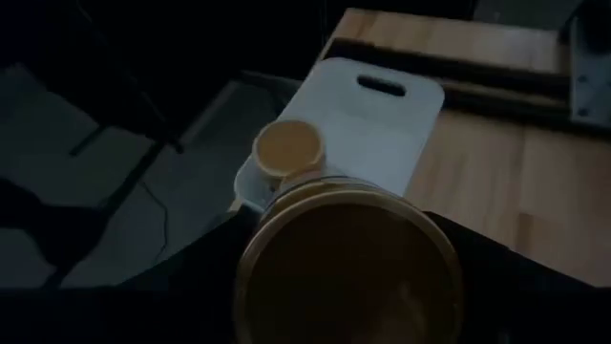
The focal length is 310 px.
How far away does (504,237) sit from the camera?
0.962 feet

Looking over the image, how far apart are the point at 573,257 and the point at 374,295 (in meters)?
0.299

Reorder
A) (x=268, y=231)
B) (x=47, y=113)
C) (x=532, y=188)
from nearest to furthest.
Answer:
1. (x=268, y=231)
2. (x=532, y=188)
3. (x=47, y=113)

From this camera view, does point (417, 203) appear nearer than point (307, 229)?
No

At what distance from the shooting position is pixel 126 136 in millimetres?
1704

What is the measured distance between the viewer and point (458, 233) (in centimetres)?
8.8

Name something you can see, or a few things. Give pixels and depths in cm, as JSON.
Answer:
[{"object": "jar", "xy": [348, 268], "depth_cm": 7.9}]

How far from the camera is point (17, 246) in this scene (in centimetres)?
141.2

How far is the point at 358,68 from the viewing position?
339mm

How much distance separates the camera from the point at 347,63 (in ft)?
1.121

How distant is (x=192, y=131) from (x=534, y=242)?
1613 millimetres

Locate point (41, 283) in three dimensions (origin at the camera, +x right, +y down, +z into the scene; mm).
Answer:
(-1133, 460, 1301)

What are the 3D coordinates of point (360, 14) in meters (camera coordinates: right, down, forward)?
(0.087, -0.263, 0.504)

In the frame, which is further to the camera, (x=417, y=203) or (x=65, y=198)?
(x=65, y=198)

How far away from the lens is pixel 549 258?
278 mm

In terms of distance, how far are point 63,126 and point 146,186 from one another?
0.807 meters

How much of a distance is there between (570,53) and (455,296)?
47.1 cm

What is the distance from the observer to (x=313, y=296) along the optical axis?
0.259 ft
